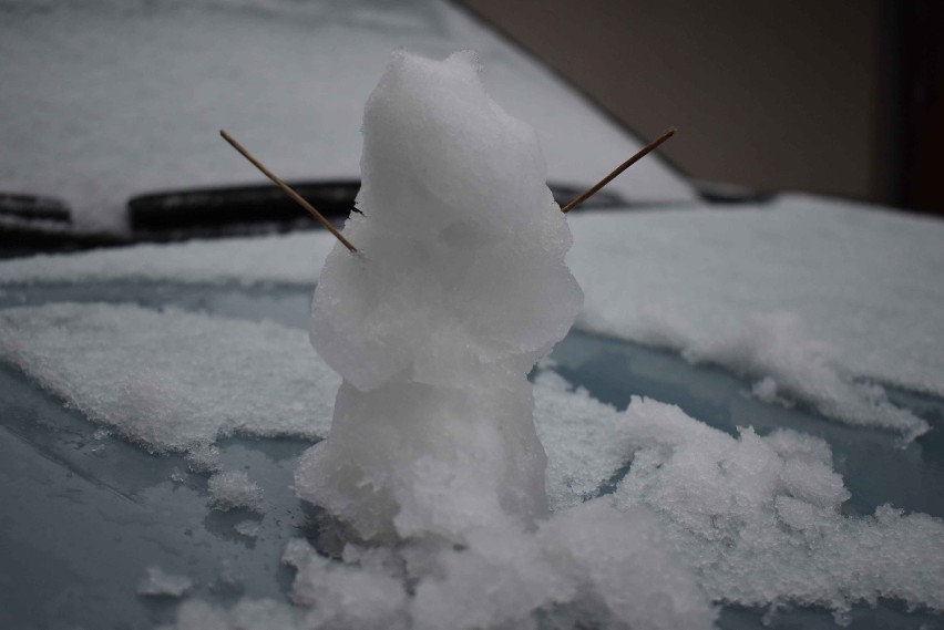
At what distance from the camera does the point at x=72, y=47 appear? ~74.3 centimetres
Please compute the straight-line distance between the thin wooden stick near x=287, y=189 and the black wiper blade near x=238, y=208. ~36.8 centimetres
For this image, determine the depth of the packed snow clump near x=439, y=315. ~37.8 centimetres
